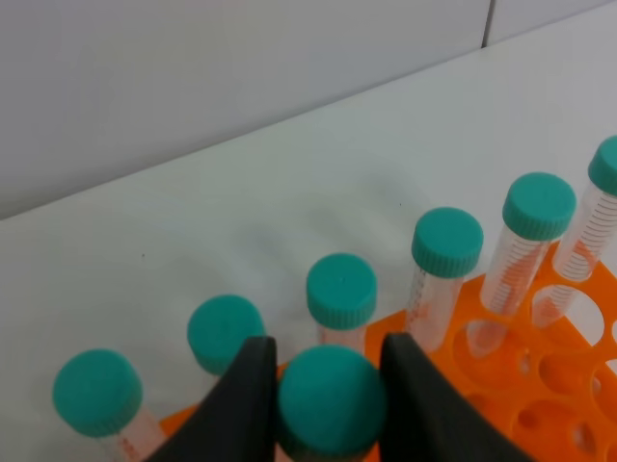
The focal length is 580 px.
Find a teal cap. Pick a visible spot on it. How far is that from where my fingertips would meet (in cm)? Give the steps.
Where the fingertips would meet: at (330, 377), depth ≈ 12.4 cm
Teal cap: at (97, 392), depth ≈ 15.8 cm
Forward = object depth - fingertip depth = 15.8 - 12.4 = 3.4 cm
Right of the fingertips ≈ -6.1 cm
Down from the fingertips ≈ 1.2 cm
Distance = sqrt(forward^2 + right^2 + down^2) = sqrt(3.4^2 + (-6.1)^2 + 1.2^2) = 7.1 cm
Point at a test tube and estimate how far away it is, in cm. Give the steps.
Pixel: (341, 281)
Opposite edges: (306, 291), (374, 308)
Span in the image = sqrt((374 - 306)^2 + (308 - 291)^2) = 70 px
Actual span ≈ 2.1 cm
Depth = focal length * actual span / span in the image = 580 * 2.1 / 70 = 17.4 cm
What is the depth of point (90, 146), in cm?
34.5
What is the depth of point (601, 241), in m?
0.228
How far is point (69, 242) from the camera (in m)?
0.338
